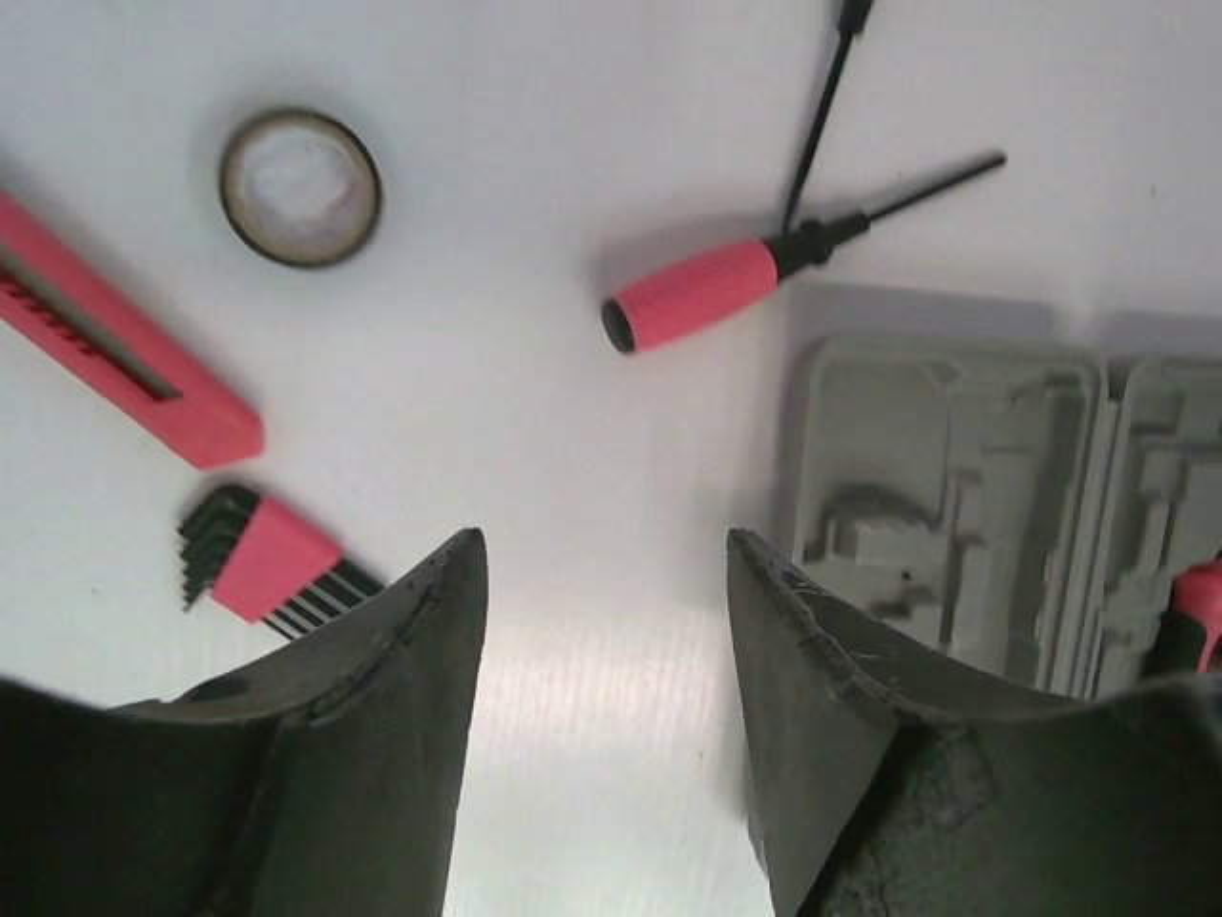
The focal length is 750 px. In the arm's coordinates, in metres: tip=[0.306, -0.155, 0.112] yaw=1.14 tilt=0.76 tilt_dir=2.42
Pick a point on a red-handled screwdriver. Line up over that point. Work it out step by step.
Red-handled screwdriver: pixel (715, 285)
Spot straight below the gripper: (532, 472)
Gap right in the picture ≈ 0.054 m
Gap up in the picture ≈ 0.059 m
Picture right, in the arm's axes = (cos(yaw), sin(yaw)) = (cos(1.14), sin(1.14)) = (0.418, 0.909)
Picture up, in the arm's axes = (-sin(yaw), cos(yaw)) = (-0.909, 0.418)
Move = gap right × picture right + gap up × picture up = 0.054 × (0.418, 0.909) + 0.059 × (-0.909, 0.418) = (-0.031, 0.074) m
Target = tip + move = (0.306, -0.155) + (-0.031, 0.074) = (0.275, -0.081) m
Distance to move = √((-0.031)² + 0.074²) = 0.080 m
Lined up to begin with (within 0.02 m)? 0.080 ≥ 0.02, so no
